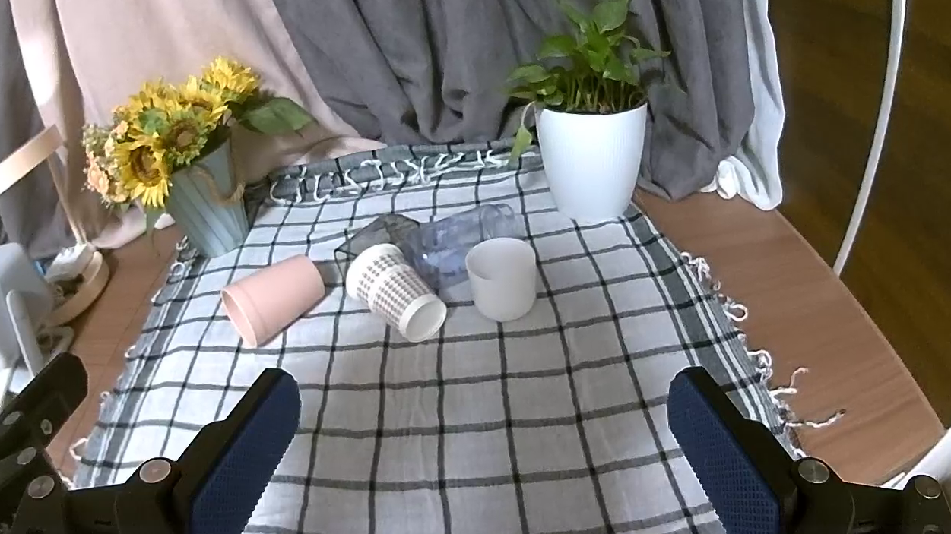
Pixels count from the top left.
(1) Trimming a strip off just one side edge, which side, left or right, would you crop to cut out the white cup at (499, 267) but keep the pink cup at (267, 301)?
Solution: right
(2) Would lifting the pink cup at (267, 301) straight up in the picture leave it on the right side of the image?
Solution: no
